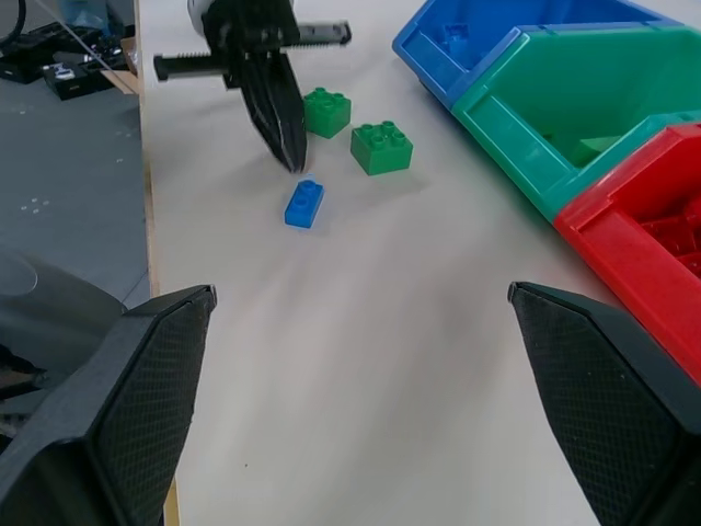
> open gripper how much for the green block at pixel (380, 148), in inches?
1.6in.
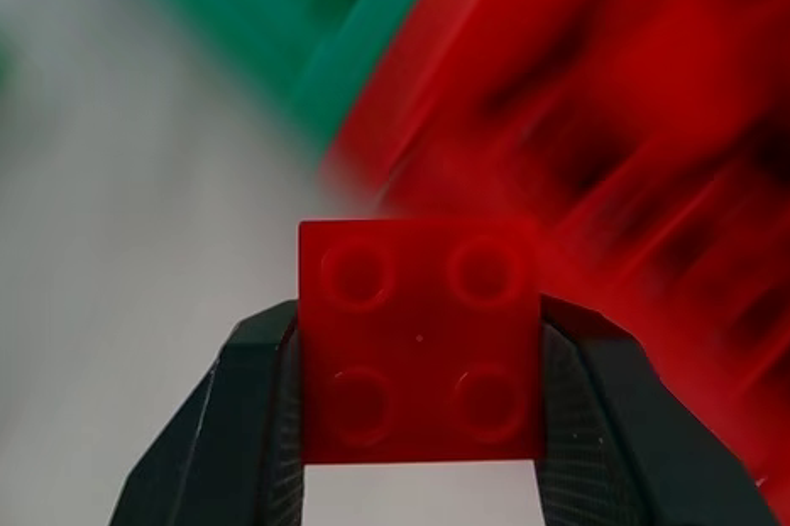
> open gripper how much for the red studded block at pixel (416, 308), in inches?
1.2in.
